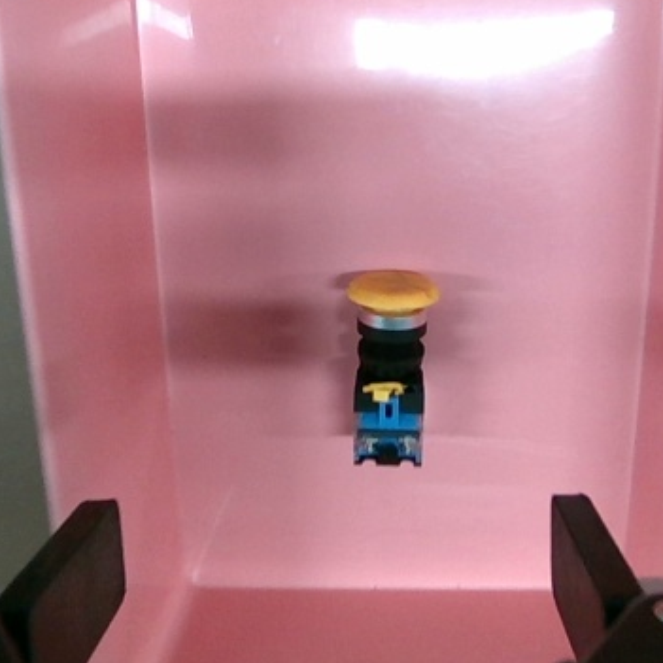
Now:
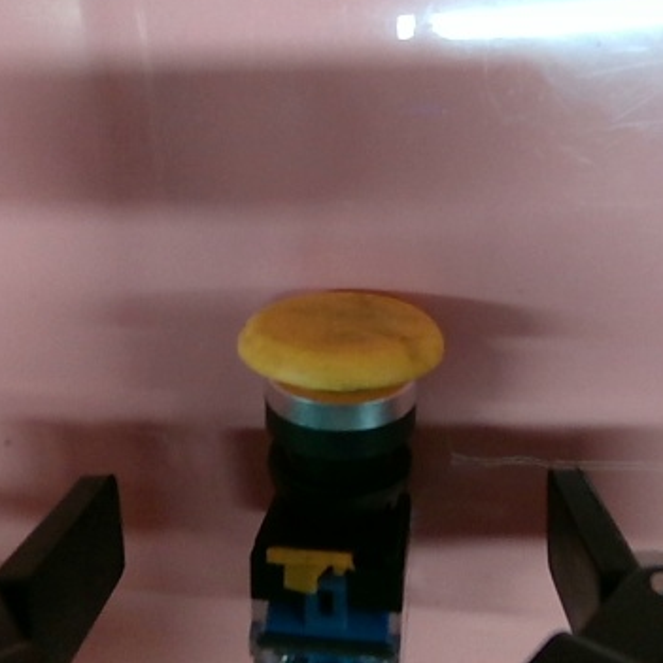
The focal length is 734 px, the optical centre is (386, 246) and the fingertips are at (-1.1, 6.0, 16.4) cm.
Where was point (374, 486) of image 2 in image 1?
[412, 353]
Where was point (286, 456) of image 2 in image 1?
[367, 342]
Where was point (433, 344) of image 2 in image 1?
[435, 291]
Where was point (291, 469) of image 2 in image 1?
[370, 348]
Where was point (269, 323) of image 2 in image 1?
[359, 278]
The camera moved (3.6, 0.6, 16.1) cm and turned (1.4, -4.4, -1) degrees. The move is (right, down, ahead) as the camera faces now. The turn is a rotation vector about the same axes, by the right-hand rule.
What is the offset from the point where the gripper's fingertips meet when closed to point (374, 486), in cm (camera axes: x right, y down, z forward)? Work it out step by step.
Match in image 1: (412, 353)
Lens distortion: small
Corrected for the turn = (412, 353) rotated by (-1.4, 4.4, 1) degrees = (467, 373)
Parallax in y = 373 - 486 = -113 px
Pixels from centre = 373 - 246 = 127 px
Depth = (focal length * move down - pixels from centre * move ahead) / parallax = (734 * 0.6 - 127 * 16.1) / (-113) = (440.4 - 2044.7) / (-113) = -1604.3 / (-113) = 14.2 cm
Right of the camera = (x - centre x) * depth / focal length = (374 - 386) * 14.2 / 734 = -0.2 cm
Down from the camera = (y - centre y) * depth / focal length = (486 - 246) * 14.2 / 734 = 4.6 cm
From the fingertips = (right, down, depth) - fingertips = (-0.2, 4.6, 14.2) - (-1.1, 6.0, 16.4) = (0.9, -1.4, -2.2) cm
Is that point where the fingertips would close? maybe
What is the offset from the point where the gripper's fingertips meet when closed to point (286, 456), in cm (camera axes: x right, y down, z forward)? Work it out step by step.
Match in image 1: (367, 342)
Lens distortion: small
Corrected for the turn = (367, 342) rotated by (-1.4, 4.4, 1) degrees = (422, 361)
Parallax in x = 422 - 286 = 136 px
Pixels from centre = 422 - 386 = 36 px
Depth = (focal length * move right - pixels from centre * move ahead) / parallax = (734 * 3.6 - 36 * 16.1) / 136 = (2642.4 - 579.6) / 136 = 2062.8 / 136 = 15.2 cm
Right of the camera = (x - centre x) * depth / focal length = (286 - 386) * 15.2 / 734 = -2.1 cm
Down from the camera = (y - centre y) * depth / focal length = (456 - 246) * 15.2 / 734 = 4.3 cm
From the fingertips = (right, down, depth) - fingertips = (-2.1, 4.3, 15.2) - (-1.1, 6.0, 16.4) = (-1.0, -1.7, -1.2) cm
Is that point where the fingertips would close? maybe
